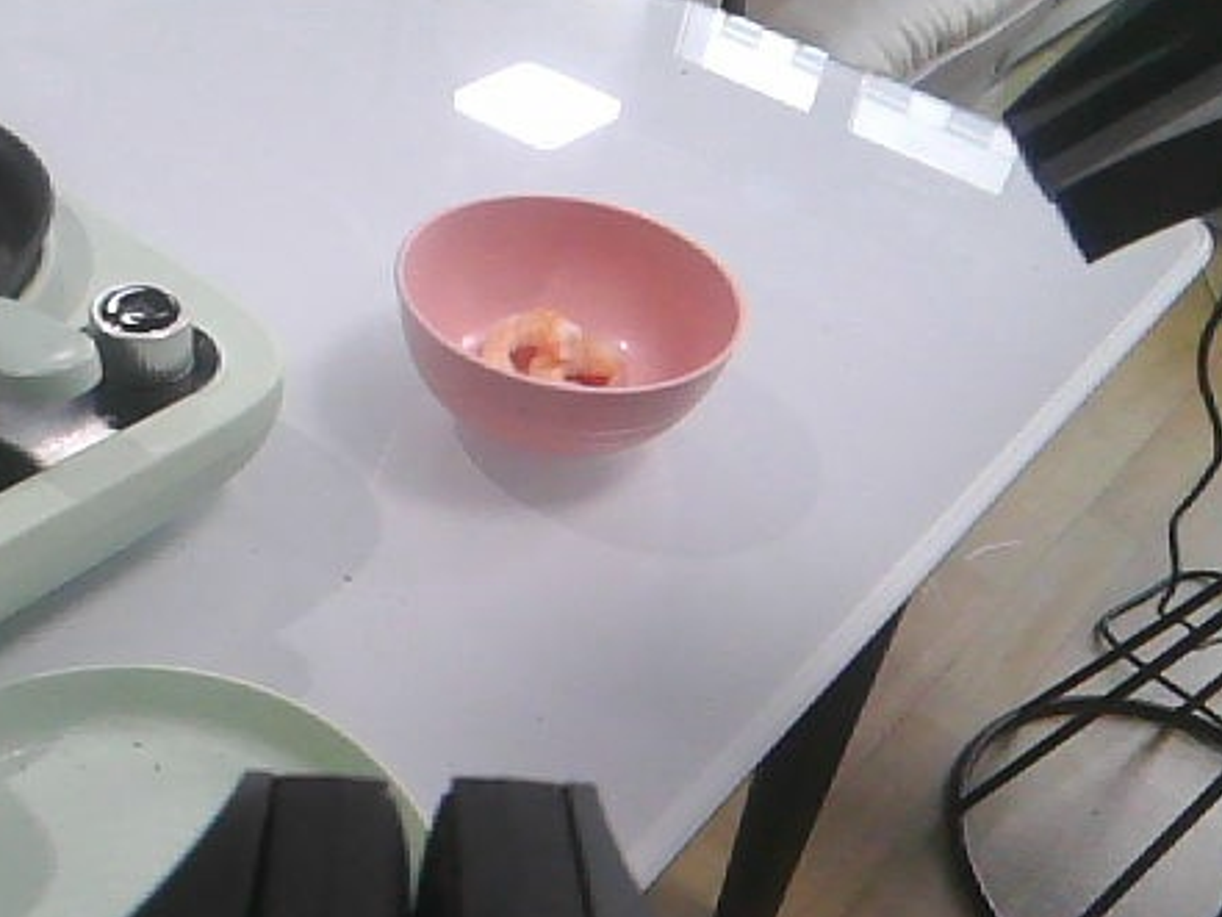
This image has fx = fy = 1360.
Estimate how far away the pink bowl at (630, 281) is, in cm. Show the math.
Physical size ≈ 13.3 cm
Opposite edges: (403, 325), (741, 325)
Size in pixels = 741 - 403 = 338 px
Depth = focal length × physical size / size in pixels = 1360 × 13.3 / 338 = 53.5 cm
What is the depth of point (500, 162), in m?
0.706
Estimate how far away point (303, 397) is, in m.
0.550
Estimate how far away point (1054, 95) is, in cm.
30.2
